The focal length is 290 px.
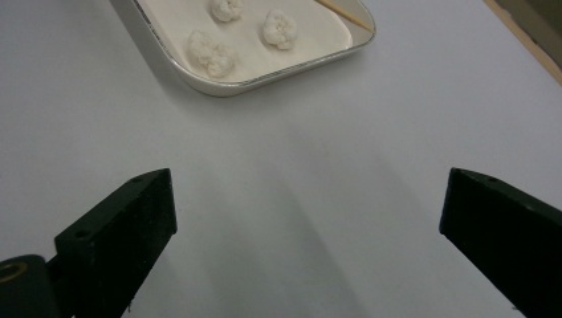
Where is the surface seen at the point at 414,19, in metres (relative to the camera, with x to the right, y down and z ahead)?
(0.123, -0.128, 0.261)

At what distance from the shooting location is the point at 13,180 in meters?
0.109

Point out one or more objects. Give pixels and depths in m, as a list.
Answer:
- tray [219, 86]: 0.137 m

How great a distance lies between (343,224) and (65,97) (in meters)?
0.144

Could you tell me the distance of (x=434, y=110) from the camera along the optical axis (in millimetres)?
213

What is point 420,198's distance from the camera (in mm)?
173

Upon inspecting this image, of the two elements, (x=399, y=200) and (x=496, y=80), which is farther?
(x=496, y=80)

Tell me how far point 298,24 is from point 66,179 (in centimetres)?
16.6

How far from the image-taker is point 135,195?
72 mm

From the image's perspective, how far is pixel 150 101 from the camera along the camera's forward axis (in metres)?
0.141

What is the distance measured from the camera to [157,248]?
0.081 metres

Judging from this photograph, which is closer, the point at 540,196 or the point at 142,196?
the point at 142,196

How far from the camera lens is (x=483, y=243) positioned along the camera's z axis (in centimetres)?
7.4

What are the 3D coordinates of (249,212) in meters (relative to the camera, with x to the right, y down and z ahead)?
(-0.014, 0.025, 0.134)

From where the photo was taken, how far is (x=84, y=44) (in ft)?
0.467

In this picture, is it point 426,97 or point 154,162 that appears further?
point 426,97

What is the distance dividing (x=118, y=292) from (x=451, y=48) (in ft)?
1.003

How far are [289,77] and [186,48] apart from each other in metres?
0.062
